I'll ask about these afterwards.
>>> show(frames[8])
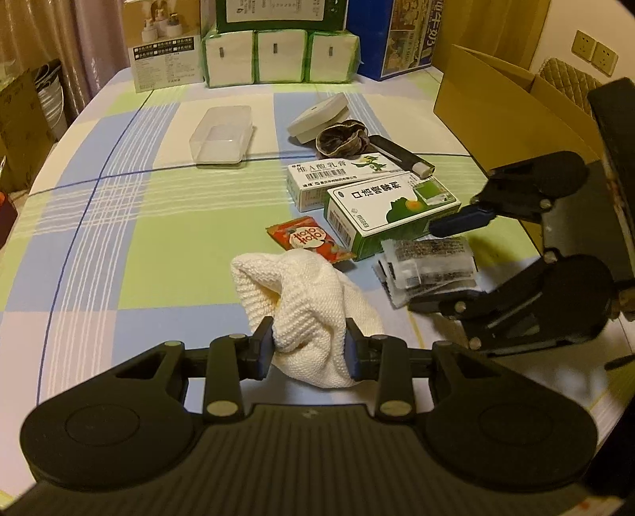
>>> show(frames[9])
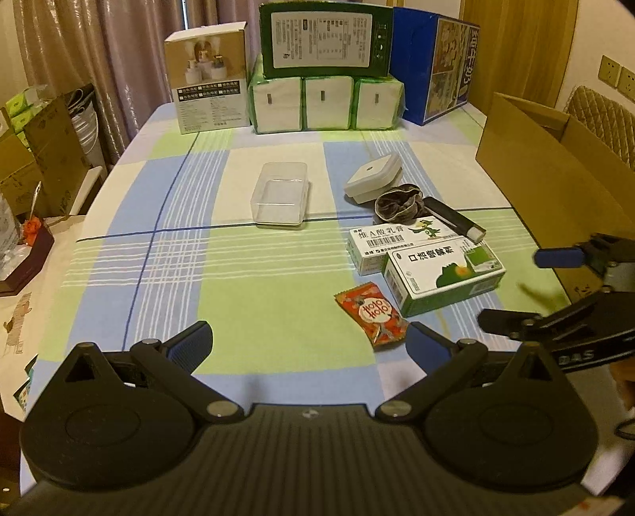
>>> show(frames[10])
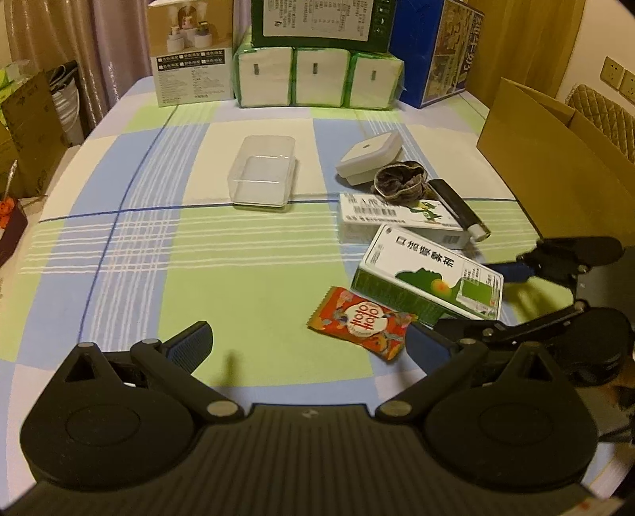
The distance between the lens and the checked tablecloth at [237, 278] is 8.9 in.
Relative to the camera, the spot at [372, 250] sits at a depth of 8.6 in.
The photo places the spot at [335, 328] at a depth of 7.8 in.
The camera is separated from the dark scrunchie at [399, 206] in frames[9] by 11.9 in.
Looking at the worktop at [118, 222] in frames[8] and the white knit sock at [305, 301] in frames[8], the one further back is the worktop.
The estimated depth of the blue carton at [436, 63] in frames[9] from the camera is 16.5 in.
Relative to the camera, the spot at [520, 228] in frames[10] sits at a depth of 11.6 in.
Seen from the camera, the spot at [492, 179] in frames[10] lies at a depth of 13.8 in.
